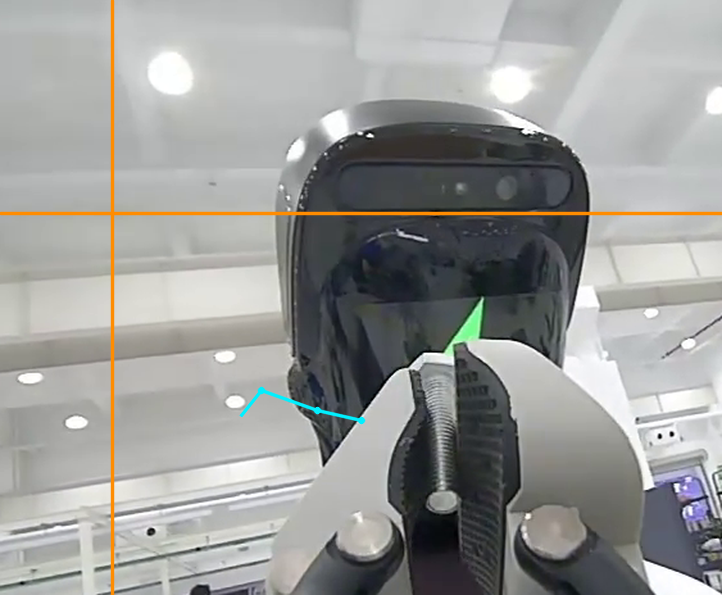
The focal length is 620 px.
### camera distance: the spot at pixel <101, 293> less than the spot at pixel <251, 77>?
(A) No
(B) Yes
A

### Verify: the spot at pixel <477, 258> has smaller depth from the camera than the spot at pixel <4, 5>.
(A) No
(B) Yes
B

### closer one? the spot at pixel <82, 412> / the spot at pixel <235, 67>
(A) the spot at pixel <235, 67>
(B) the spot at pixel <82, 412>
A

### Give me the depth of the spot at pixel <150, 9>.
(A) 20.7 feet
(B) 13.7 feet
B

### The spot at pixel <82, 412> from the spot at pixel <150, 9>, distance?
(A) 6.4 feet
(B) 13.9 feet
B

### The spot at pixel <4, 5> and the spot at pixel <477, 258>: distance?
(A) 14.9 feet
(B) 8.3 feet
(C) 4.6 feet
A

